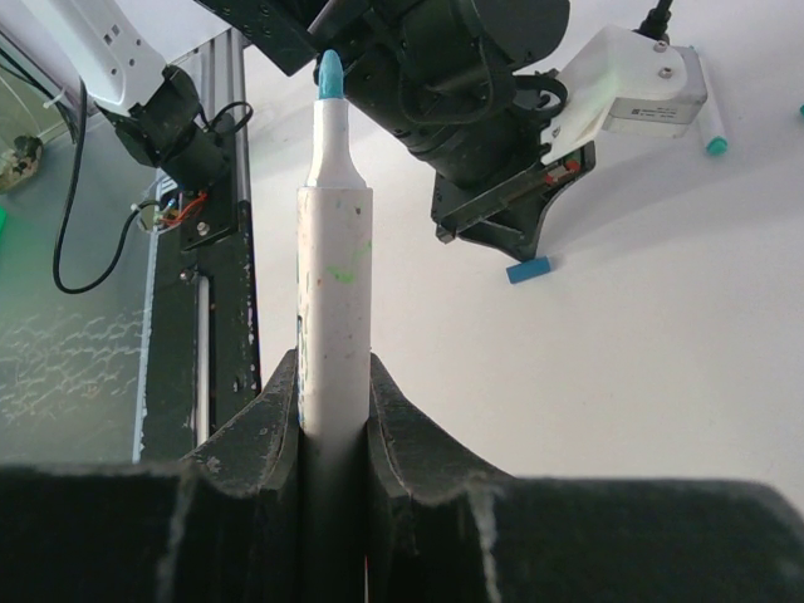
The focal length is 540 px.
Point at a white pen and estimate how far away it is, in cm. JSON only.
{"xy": [333, 195], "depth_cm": 8.4}
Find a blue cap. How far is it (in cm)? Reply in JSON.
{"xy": [333, 88], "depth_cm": 8.8}
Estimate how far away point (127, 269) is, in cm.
61.7
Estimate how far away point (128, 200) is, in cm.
68.8
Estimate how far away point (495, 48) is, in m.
0.216
